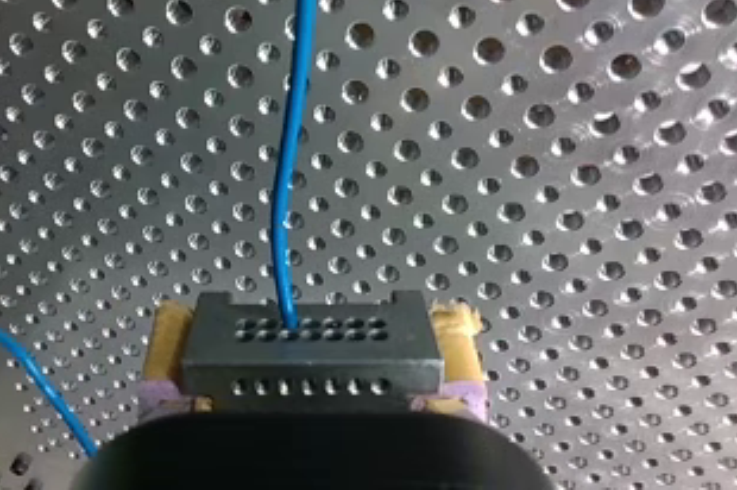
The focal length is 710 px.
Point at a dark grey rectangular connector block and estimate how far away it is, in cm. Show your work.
Pixel: (360, 357)
Edges: (186, 352), (438, 352)
Size in the image = 438 − 186 = 252 px
Physical size ≈ 4.0 cm
Distance = focal length × physical size / size in the image = 710 × 4.0 / 252 = 11.3 cm
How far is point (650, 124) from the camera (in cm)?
22.7
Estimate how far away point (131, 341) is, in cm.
35.1
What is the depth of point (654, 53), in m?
0.21
